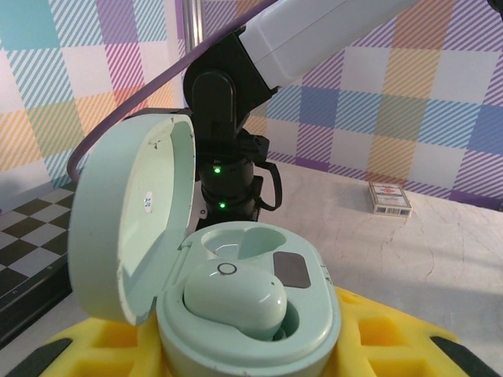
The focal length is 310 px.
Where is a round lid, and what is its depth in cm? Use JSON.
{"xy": [152, 217], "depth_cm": 8.4}
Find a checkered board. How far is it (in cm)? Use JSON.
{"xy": [34, 229], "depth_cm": 41.6}
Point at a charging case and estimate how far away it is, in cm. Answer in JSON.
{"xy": [134, 257], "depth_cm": 7.4}
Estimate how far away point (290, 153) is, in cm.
80.1
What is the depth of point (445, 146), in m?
0.613
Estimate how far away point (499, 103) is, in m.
0.544
